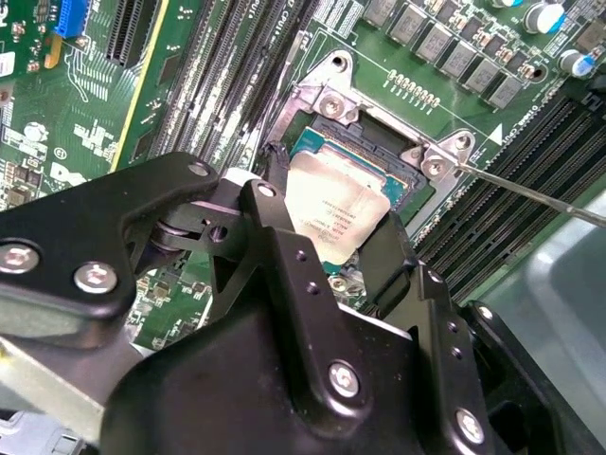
Point (x=385, y=26) is at a depth of 4.8 inches.
Looking through the camera, point (x=139, y=121) is about 4.8 inches away.
The distance of point (x=437, y=168) from point (x=331, y=162) is about 1.6 inches.
When point (x=331, y=162) and point (x=484, y=378) are compared by camera distance, the farther is point (x=331, y=162).
